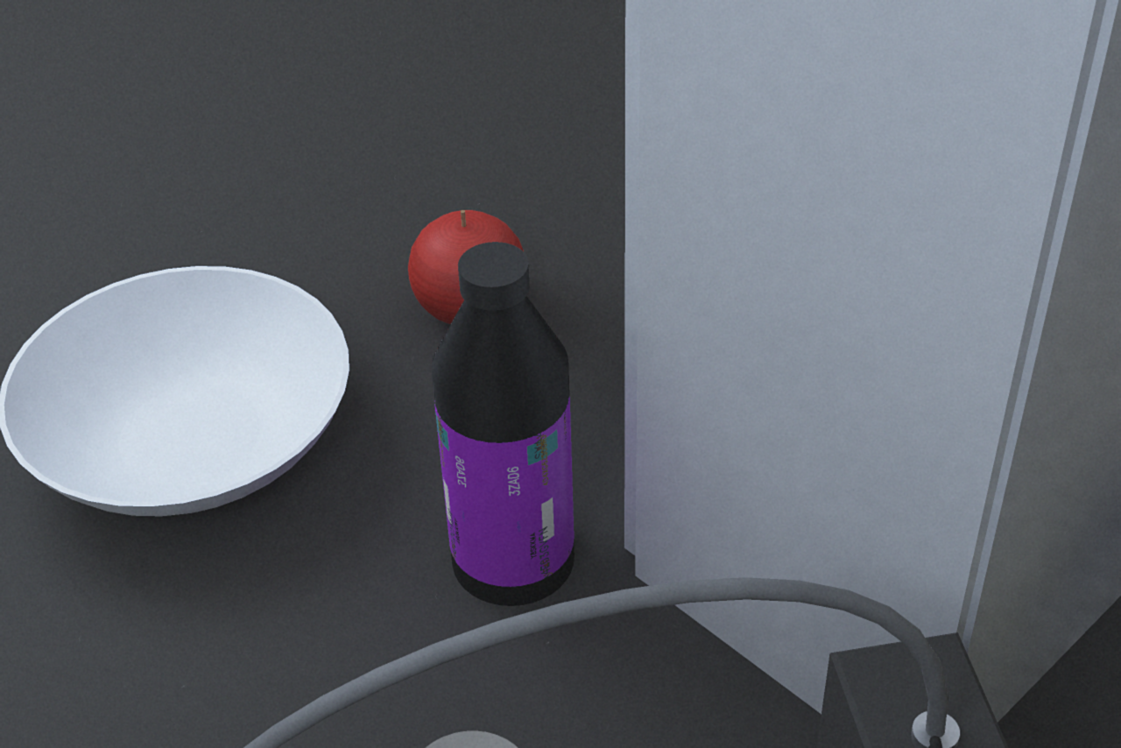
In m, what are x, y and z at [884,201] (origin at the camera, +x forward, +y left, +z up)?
(0.571, -0.110, 0.058)

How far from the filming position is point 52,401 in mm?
901

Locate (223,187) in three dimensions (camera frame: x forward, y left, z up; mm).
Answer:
(1074, 215, 120)

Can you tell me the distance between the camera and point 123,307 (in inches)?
36.91

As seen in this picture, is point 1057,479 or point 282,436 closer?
point 1057,479

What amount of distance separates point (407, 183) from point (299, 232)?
8.0 cm

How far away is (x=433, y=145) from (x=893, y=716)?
0.597 m

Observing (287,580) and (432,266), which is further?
(432,266)

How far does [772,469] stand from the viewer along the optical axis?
0.699 metres

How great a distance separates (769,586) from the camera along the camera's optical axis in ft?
1.754

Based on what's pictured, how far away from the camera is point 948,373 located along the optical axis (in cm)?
59.1

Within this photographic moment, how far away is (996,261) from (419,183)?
0.580 meters

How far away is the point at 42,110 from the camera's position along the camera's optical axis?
1142 mm

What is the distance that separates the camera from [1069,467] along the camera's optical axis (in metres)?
0.653

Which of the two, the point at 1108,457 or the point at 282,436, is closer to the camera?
the point at 1108,457

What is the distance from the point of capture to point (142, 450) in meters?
0.899

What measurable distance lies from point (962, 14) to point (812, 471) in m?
0.229
